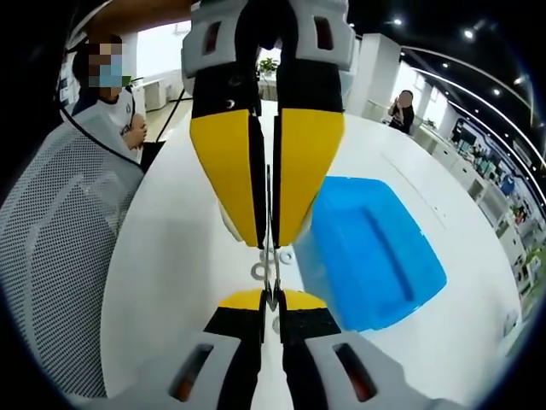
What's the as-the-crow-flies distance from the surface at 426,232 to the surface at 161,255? A string stretched from the surface at 426,232 to the surface at 161,255 would measure 0.399 m.
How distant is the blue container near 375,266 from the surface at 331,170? The actual distance between the surface at 331,170 and the blue container near 375,266 is close to 0.198 m.
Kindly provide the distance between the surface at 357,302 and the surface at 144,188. The 3D distance between the surface at 357,302 and the surface at 144,188 comes to 0.301 m.
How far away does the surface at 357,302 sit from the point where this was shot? From where the picture was taken, the surface at 357,302 is about 0.115 m away.
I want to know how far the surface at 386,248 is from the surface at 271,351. Between the surface at 386,248 and the surface at 271,351, the distance is 0.184 m.
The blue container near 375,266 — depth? The blue container near 375,266 sits 0.180 m from the camera.
